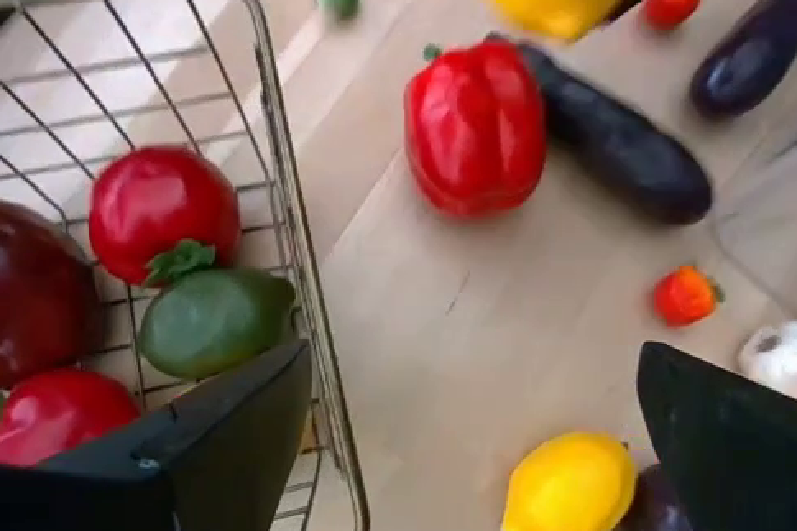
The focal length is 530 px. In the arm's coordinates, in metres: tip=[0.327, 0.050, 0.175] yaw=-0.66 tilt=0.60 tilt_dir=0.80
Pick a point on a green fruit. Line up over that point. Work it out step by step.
Green fruit: at (217, 316)
Going straight down, the gripper lands at: (417, 396)
Offset right in the image ≈ -0.095 m
Offset up in the image ≈ 0.035 m
Image right, in the arm's axes = (cos(yaw), sin(yaw)) = (cos(-0.66), sin(-0.66)) = (0.790, -0.613)
Image up, in the arm's axes = (-sin(yaw), cos(yaw)) = (0.613, 0.790)
Move = offset right * image right + offset up * image up = -0.095 * (0.790, -0.613) + 0.035 * (0.613, 0.790) = (-0.054, 0.086) m
Goal = tip + move = (0.327, 0.050) + (-0.054, 0.086) = (0.273, 0.136) m
Length of the move = sqrt((-0.054)^2 + 0.086^2) = 0.102 m
Lined up to begin with (within 0.02 m)? 0.102 >= 0.02, so no
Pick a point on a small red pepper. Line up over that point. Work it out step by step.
Small red pepper: at (474, 99)
Going straight down, the gripper lands at: (417, 396)
Offset right in the image ≈ 0.022 m
Offset up in the image ≈ 0.132 m
Image right, in the arm's axes = (cos(yaw), sin(yaw)) = (cos(-0.66), sin(-0.66)) = (0.790, -0.613)
Image up, in the arm's axes = (-sin(yaw), cos(yaw)) = (0.613, 0.790)
Move = offset right * image right + offset up * image up = 0.022 * (0.790, -0.613) + 0.132 * (0.613, 0.790) = (0.098, 0.091) m
Goal = tip + move = (0.327, 0.050) + (0.098, 0.091) = (0.425, 0.141) m
Length of the move = sqrt(0.098^2 + 0.091^2) = 0.134 m
Lined up to begin with (within 0.02 m)? 0.134 >= 0.02, so no
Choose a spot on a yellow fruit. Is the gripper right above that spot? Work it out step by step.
Yellow fruit: at (572, 484)
Going straight down, the gripper lands at: (417, 396)
Offset right in the image ≈ 0.068 m
Offset up in the image ≈ -0.041 m
Image right, in the arm's axes = (cos(yaw), sin(yaw)) = (cos(-0.66), sin(-0.66)) = (0.790, -0.613)
Image up, in the arm's axes = (-sin(yaw), cos(yaw)) = (0.613, 0.790)
Move = offset right * image right + offset up * image up = 0.068 * (0.790, -0.613) + (-0.041) * (0.613, 0.790) = (0.029, -0.074) m
Goal = tip + move = (0.327, 0.050) + (0.029, -0.074) = (0.356, -0.024) m
Length of the move = sqrt(0.029^2 + (-0.074)^2) = 0.079 m
Lined up (within 0.02 m)? 0.079 >= 0.02, so no
